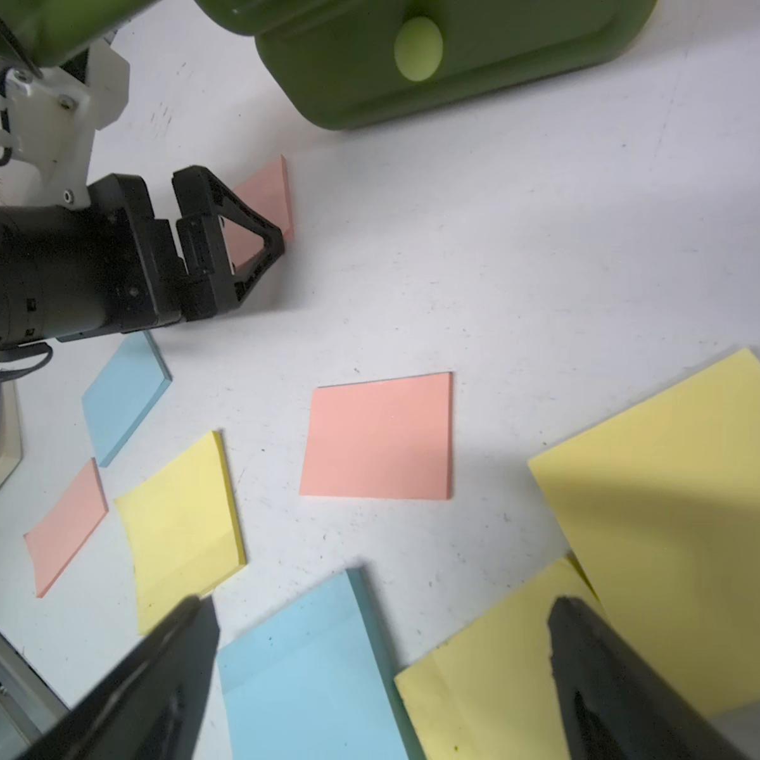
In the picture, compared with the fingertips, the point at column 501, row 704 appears lower.
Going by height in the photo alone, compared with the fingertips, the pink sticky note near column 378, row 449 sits higher.
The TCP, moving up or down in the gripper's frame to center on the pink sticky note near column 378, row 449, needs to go 1 inch down.
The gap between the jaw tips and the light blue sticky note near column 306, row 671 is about 4 inches.
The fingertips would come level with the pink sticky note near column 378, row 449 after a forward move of 4 inches.
